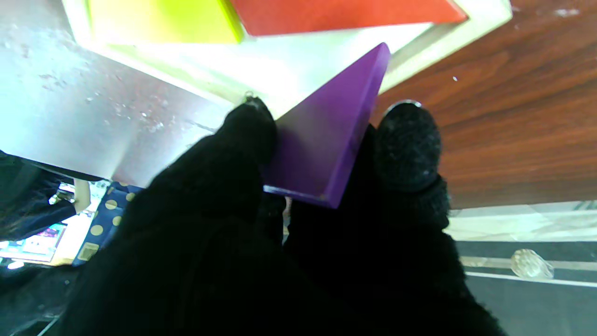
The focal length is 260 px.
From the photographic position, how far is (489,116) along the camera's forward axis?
0.578 feet

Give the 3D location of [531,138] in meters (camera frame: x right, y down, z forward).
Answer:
(0.175, -0.019, 0.191)

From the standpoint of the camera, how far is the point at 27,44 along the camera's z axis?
0.169 meters

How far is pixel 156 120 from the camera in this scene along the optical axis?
0.852 ft

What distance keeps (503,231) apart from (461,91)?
0.943 feet

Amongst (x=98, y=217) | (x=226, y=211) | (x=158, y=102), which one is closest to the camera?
(x=226, y=211)

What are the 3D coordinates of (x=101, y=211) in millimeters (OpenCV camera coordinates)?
(-580, 136, 735)

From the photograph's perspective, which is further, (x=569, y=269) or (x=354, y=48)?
(x=569, y=269)

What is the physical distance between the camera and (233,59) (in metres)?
0.156

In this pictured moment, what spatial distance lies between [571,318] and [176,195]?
422 mm

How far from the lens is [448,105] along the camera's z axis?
0.570 ft

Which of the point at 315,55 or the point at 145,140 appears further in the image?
the point at 145,140

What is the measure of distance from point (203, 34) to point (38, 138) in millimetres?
431

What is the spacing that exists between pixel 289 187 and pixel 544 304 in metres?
0.387

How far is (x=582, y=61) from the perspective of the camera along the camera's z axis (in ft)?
0.403

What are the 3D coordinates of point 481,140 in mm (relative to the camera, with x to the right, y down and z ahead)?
(147, -19, 207)

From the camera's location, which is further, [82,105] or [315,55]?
[82,105]

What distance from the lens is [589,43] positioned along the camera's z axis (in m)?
0.113

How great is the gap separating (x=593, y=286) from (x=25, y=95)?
62.2 cm

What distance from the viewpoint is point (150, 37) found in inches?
5.19

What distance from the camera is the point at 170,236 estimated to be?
60mm

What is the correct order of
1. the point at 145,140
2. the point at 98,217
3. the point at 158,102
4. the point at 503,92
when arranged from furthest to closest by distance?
1. the point at 98,217
2. the point at 145,140
3. the point at 158,102
4. the point at 503,92
